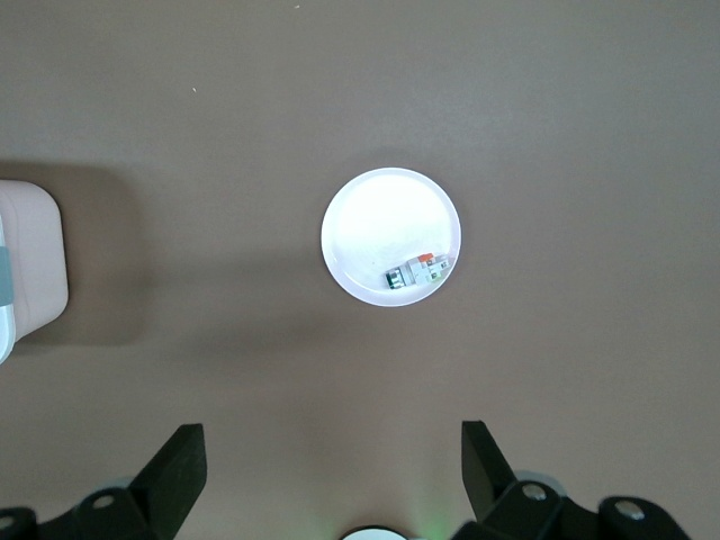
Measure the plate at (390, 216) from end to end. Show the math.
Actual span ≈ 18.6 cm
Endpoints: (342, 286), (440, 188)
Apparent span = √((440 − 342)² + (286 − 188)²) = 139 px
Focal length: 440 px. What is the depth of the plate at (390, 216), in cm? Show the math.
Depth = focal length × actual span / apparent span = 440 × 18.6 / 139 = 58.9 cm
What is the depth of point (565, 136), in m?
0.563
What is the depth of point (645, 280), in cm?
59.7
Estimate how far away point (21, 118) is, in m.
0.573
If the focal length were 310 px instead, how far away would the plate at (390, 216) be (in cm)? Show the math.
Depth = focal length × actual span / apparent span = 310 × 18.6 / 139 = 41.5 cm
